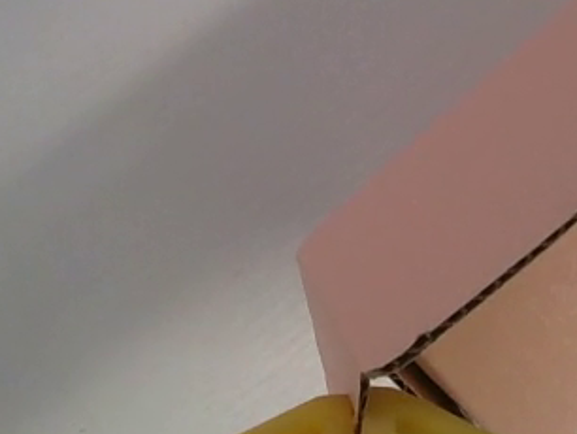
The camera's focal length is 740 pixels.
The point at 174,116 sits 8.7 inches from the camera.
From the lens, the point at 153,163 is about 8.7 inches away.
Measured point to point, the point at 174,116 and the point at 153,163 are 0.6 inches apart.
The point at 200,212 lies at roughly 8.7 inches from the camera.
